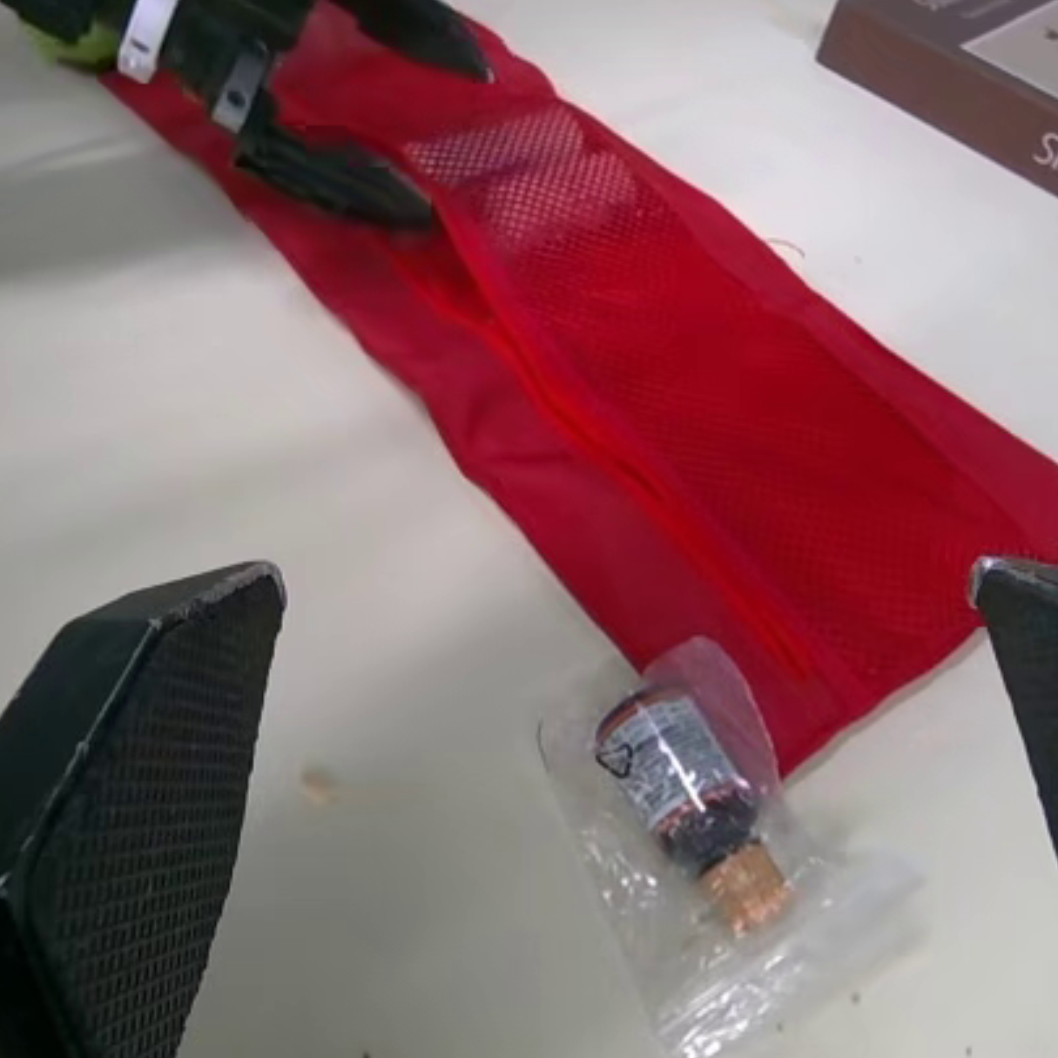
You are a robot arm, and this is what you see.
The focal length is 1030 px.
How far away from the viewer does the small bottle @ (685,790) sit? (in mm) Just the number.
263

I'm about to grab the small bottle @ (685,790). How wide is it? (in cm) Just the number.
2.8

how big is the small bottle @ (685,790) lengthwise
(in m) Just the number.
0.064

